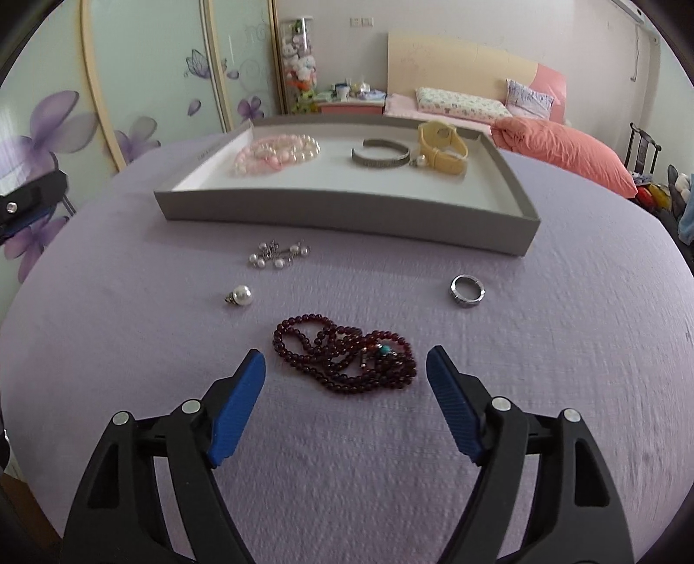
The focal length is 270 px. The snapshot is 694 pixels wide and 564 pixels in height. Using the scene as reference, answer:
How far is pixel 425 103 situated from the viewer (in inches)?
53.21

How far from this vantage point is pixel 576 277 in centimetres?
15.8

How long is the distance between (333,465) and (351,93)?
6.912ft

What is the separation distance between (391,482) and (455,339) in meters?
0.08

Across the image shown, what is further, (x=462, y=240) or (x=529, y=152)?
(x=529, y=152)

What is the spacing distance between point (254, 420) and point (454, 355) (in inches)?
4.15

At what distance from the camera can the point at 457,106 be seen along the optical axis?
4.275 ft

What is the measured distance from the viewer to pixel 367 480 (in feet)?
0.30

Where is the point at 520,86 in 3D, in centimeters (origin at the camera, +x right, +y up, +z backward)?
(128.1, 143.7, -124.2)

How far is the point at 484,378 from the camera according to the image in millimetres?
118

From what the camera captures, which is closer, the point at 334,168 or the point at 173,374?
the point at 173,374

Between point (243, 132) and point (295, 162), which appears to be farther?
point (243, 132)

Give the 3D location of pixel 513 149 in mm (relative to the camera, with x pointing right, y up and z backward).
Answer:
(761, 602, -935)

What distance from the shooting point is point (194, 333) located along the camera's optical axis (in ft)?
0.46

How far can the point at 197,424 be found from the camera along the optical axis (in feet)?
0.21

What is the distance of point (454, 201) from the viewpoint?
0.22 meters

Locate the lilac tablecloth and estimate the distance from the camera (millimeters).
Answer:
(130, 347), 132 millimeters

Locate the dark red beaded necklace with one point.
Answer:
(344, 358)

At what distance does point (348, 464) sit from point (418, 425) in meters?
0.04
